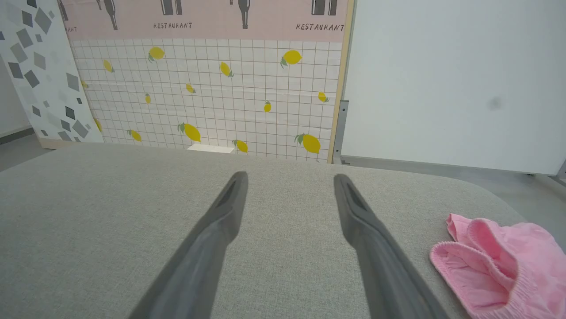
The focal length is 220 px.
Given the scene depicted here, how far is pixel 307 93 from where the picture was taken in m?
0.896

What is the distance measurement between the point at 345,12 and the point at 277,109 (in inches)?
16.86

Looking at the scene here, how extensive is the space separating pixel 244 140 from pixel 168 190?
68.8 centimetres

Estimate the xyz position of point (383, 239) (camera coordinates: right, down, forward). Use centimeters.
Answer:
(3.4, 2.8, 7.5)

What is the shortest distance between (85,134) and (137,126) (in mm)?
384

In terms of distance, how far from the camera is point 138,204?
335 mm

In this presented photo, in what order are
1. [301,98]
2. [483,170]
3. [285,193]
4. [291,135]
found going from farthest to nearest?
[483,170] → [291,135] → [301,98] → [285,193]

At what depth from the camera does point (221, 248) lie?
75mm

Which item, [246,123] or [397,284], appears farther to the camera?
[246,123]

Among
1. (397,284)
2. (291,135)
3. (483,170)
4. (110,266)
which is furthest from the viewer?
(483,170)

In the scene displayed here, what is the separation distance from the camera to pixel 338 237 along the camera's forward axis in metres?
0.292

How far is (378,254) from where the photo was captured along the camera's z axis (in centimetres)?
7.1

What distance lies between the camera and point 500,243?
232 millimetres

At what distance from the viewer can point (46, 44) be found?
997mm

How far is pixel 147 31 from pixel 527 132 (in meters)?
1.748

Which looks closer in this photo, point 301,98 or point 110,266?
point 110,266

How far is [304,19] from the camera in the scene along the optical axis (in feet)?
2.574

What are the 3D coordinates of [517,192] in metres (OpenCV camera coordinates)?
(1.144, 0.164, 1.034)

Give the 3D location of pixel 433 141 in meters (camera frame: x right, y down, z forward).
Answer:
(0.732, -0.084, 1.066)

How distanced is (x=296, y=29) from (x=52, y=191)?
2.706ft

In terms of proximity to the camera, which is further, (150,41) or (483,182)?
(483,182)

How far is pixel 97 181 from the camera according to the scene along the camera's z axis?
38.7cm

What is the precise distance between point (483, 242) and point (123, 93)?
1.354 m
